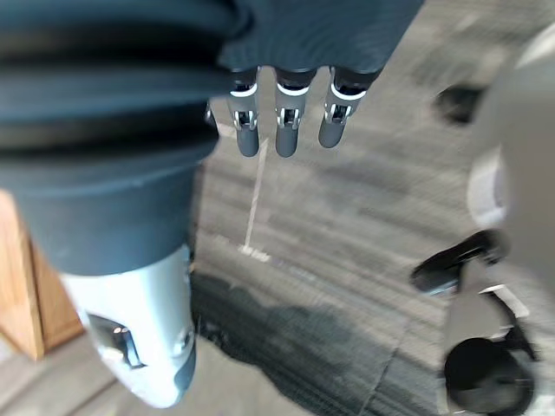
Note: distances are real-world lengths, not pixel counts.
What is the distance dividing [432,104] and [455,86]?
48mm

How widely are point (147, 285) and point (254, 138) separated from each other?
4.79 inches

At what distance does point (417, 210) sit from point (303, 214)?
0.282 meters

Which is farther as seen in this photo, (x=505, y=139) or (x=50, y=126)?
(x=505, y=139)

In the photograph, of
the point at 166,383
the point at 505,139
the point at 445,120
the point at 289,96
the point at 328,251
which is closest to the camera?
the point at 166,383

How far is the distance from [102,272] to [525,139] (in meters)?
0.306

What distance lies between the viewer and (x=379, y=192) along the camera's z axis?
2.092 ft

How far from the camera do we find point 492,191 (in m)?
0.246

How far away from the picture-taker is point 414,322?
26.31 inches

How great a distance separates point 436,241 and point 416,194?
0.385ft

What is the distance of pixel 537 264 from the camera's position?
20.9cm

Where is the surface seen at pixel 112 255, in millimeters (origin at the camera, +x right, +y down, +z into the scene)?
(-41, 10, 68)

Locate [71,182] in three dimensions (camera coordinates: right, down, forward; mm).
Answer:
(-38, -7, 50)

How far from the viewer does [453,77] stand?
20.41 inches

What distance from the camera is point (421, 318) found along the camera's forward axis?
2.158ft

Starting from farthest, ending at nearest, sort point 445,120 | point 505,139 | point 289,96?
point 445,120 → point 505,139 → point 289,96

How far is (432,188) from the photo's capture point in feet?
1.905

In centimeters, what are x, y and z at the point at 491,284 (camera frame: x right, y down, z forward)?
(20.0, 6.0, 23.6)

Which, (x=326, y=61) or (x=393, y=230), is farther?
(x=393, y=230)

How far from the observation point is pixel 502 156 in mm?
234

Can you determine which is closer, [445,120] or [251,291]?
[445,120]

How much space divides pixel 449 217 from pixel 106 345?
0.669 meters

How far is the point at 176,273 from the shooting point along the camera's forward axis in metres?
0.083
